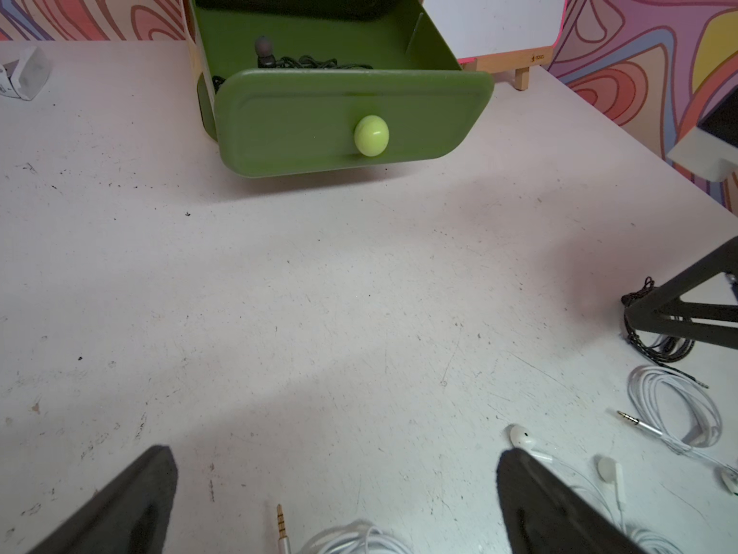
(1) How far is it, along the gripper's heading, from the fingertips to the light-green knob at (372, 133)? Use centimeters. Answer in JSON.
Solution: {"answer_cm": 17.0}
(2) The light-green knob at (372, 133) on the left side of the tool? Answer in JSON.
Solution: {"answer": false}
